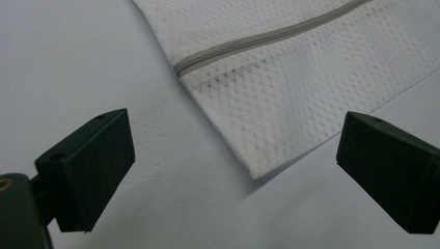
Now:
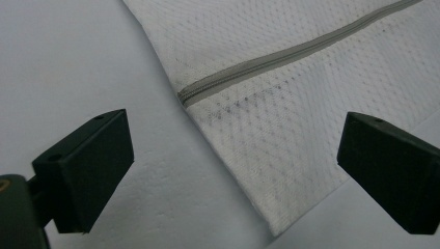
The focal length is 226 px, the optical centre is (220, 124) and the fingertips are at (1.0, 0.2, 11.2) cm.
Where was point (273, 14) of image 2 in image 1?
[263, 2]
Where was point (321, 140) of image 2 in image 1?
[302, 106]
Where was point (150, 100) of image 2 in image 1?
[150, 74]
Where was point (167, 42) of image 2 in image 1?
[165, 25]
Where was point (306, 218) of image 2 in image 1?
[286, 175]
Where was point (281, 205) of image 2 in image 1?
[260, 154]
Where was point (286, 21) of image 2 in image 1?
[275, 8]
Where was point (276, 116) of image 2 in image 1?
[260, 84]
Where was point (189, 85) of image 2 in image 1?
[183, 59]
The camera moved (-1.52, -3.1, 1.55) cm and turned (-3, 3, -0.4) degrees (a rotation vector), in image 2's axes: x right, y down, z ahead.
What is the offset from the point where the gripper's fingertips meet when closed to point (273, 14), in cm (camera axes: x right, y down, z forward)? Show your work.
In image 1: (263, 2)
Lens distortion: small
Corrected for the turn = (263, 2) rotated by (3, -3, 0.4) degrees = (253, -12)
Parallax in y = -12 - 14 = -26 px
Pixels from centre = -12 - 124 = -136 px
Depth = (focal length · move down - pixels from centre · move ahead) / parallax = (226 · (-3.1) - (-136) · 1.55) / (-26) = (-700.6 - (-210.8)) / (-26) = -489.8 / (-26) = 18.8 cm
Right of the camera ≈ 4.5 cm
Down from the camera ≈ -9.3 cm
From the fingertips = (right, down, depth) - fingertips = (4.5, -9.3, 18.8) - (1.0, 0.2, 11.2) = (3.5, -9.5, 7.6) cm
Between the fingers? no
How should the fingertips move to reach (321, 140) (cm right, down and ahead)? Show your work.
In image 1: (302, 106)
Lens distortion: small
Corrected for the turn = (302, 106) rotated by (3, -3, 0.4) degrees = (289, 95)
Parallax in y = 95 - 140 = -45 px
Pixels from centre = 95 - 124 = -29 px
Depth = (focal length · move down - pixels from centre · move ahead) / parallax = (226 · (-3.1) - (-29) · 1.55) / (-45) = (-700.6 - (-44.95)) / (-45) = -655.65 / (-45) = 14.6 cm
Right of the camera = (x - centre x) · depth / focal length = (321 - 220) · 14.6 / 226 = 6.5 cm
Down from the camera = (y - centre y) · depth / focal length = (140 - 124) · 14.6 / 226 = 1.0 cm
From the fingertips = (right, down, depth) - fingertips = (6.5, 1.0, 14.6) - (1.0, 0.2, 11.2) = (5.5, 0.8, 3.4) cm
Between the fingers? no
